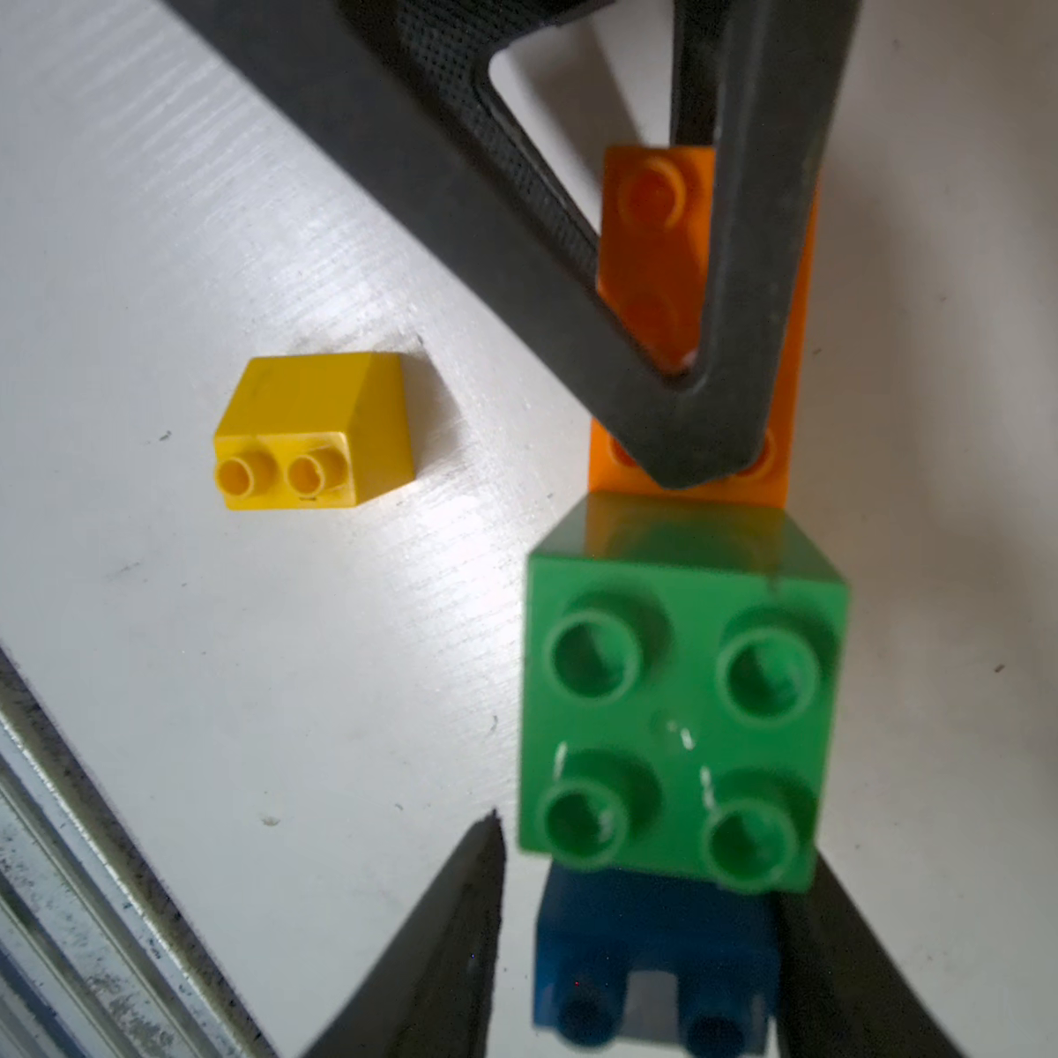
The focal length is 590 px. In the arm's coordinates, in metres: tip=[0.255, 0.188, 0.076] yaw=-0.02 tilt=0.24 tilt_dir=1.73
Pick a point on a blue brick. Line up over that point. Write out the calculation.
Blue brick: at (651, 962)
Spot straight below the gripper: (619, 859)
Gap right in the picture ≈ 0.005 m
Gap up in the picture ≈ 0.007 m (as if seen from straight overhead; perspective puts the point's pixel below the landing spot)
Picture right, in the arm's axes = (cos(yaw), sin(yaw)) = (cos(-0.02), sin(-0.02)) = (1.000, -0.020)
Picture up, in the arm's axes = (-sin(yaw), cos(yaw)) = (0.020, 1.000)
Move = gap right * picture right + gap up * picture up = 0.005 * (1.000, -0.020) + 0.007 * (0.020, 1.000) = (0.005, 0.007) m
Target = tip + move = (0.255, 0.188) + (0.005, 0.007) = (0.260, 0.195) m
Distance to move = sqrt(0.005^2 + 0.007^2) = 0.009 m
Lined up already (within 0.02 m)? 0.009 < 0.02, so yes
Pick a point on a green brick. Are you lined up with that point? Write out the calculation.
Green brick: at (677, 714)
Spot straight below the gripper: (619, 859)
Gap right in the picture ≈ 0.007 m
Gap up in the picture ≈ 0.037 m
Picture right, in the arm's axes = (cos(yaw), sin(yaw)) = (cos(-0.02), sin(-0.02)) = (1.000, -0.020)
Picture up, in the arm's axes = (-sin(yaw), cos(yaw)) = (0.020, 1.000)
Move = gap right * picture right + gap up * picture up = 0.007 * (1.000, -0.020) + 0.037 * (0.020, 1.000) = (0.008, 0.037) m
Target = tip + move = (0.255, 0.188) + (0.008, 0.037) = (0.263, 0.225) m
Distance to move = sqrt(0.008^2 + 0.037^2) = 0.038 m
Lined up (within 0.02 m)? 0.038 >= 0.02, so no
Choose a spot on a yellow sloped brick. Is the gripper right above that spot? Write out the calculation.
Yellow sloped brick: at (310, 431)
Spot straight below the gripper: (619, 859)
Gap right in the picture ≈ -0.068 m
Gap up in the picture ≈ 0.060 m
Picture right, in the arm's axes = (cos(yaw), sin(yaw)) = (cos(-0.02), sin(-0.02)) = (1.000, -0.020)
Picture up, in the arm's axes = (-sin(yaw), cos(yaw)) = (0.020, 1.000)
Move = gap right * picture right + gap up * picture up = -0.068 * (1.000, -0.020) + 0.060 * (0.020, 1.000) = (-0.067, 0.061) m
Target = tip + move = (0.255, 0.188) + (-0.067, 0.061) = (0.188, 0.249) m
Distance to move = sqrt((-0.067)^2 + 0.061^2) = 0.091 m
Lined up (within 0.02 m)? 0.091 >= 0.02, so no
